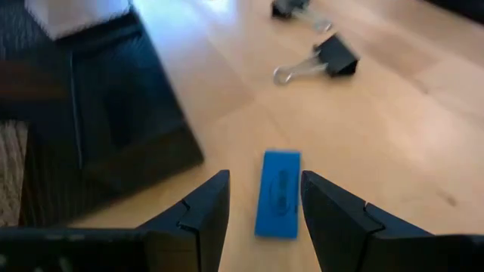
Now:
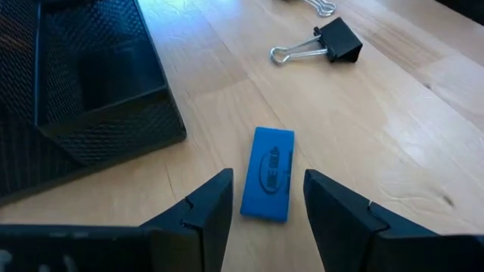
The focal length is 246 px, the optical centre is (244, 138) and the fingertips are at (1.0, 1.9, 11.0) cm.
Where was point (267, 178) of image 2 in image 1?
[277, 200]
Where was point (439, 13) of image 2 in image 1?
[433, 16]
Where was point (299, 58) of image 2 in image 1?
[301, 76]
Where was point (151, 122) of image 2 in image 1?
[172, 152]
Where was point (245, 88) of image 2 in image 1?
[253, 111]
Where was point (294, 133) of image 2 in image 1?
[300, 153]
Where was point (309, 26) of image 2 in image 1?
[308, 44]
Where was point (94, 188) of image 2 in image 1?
[128, 212]
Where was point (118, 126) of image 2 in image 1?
[145, 158]
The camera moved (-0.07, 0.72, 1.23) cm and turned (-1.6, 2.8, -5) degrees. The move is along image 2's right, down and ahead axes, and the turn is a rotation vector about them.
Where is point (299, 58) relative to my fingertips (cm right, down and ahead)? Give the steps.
Same point in image 1: (301, 76)
Lens distortion: small
With the camera's turn undone = (301, 76) rotated by (1.6, -2.8, 5) degrees = (294, 74)
Parallax in y = 74 − 58 = 16 px
Pixels from centre = 74 − 138 = -64 px
Depth = (focal length × move down − pixels from centre × move ahead) ÷ parallax = (246 × 0.72 − (-64) × 1.23) ÷ 16 = (177.12 − (-78.72)) ÷ 16 = 255.84 ÷ 16 = 16.0 cm
Right of the camera = (x − centre x) × depth ÷ focal length = (299 − 244) × 16.0 ÷ 246 = 3.6 cm
Down from the camera = (y − centre y) × depth ÷ focal length = (58 − 138) × 16.0 ÷ 246 = -5.2 cm
Offset = (right, down, depth) − fingertips = (3.6, -5.2, 16.0) − (1.0, 1.9, 11.0) = (2.6, -7.1, 5.0) cm
Between the fingers? no
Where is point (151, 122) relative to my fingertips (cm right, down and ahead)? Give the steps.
Same point in image 1: (172, 152)
Lens distortion: small
With the camera's turn undone = (172, 152) rotated by (1.6, -2.8, 5) degrees = (158, 138)
Parallax in y = 138 − 122 = 16 px
Pixels from centre = 138 − 138 = 0 px
Depth = (focal length × move down − pixels from centre × move ahead) ÷ parallax = (246 × 0.72 − 0 × 1.23) ÷ 16 = (177.12 − 0) ÷ 16 = 177.12 ÷ 16 = 11.1 cm
Right of the camera = (x − centre x) × depth ÷ focal length = (151 − 244) × 11.1 ÷ 246 = -4.2 cm
Down from the camera = (y − centre y) × depth ÷ focal length = (122 − 138) × 11.1 ÷ 246 = -0.7 cm
Offset = (right, down, depth) − fingertips = (-4.2, -0.7, 11.1) − (1.0, 1.9, 11.0) = (-5.2, -2.6, 0.1) cm
Between the fingers? no
